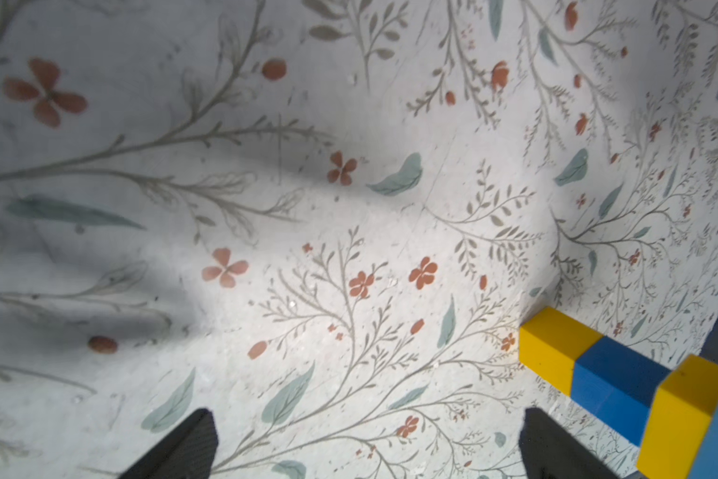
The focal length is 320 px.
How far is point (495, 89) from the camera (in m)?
0.149
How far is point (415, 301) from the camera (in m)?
0.165
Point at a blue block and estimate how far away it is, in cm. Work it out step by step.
Position in the image: (617, 376)
Edges: (599, 419), (635, 351)
Size in pixels = √((635 − 599)² + (419 − 351)²) = 77 px
True size ≈ 4.3 cm
Depth = focal length × true size / size in pixels = 320 × 4.3 / 77 = 17.9 cm
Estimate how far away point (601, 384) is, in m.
0.181
